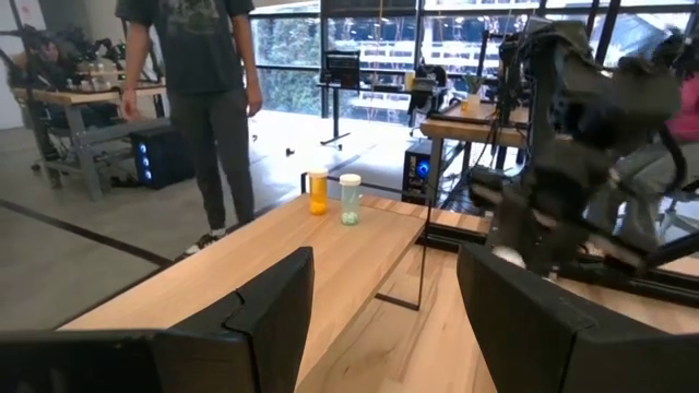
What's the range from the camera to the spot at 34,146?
415.2 cm
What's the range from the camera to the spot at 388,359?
43.9 cm
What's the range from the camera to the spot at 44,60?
283.6 cm
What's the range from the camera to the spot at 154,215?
267.6 cm
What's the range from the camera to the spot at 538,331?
6.7 cm
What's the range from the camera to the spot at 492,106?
248.4 cm
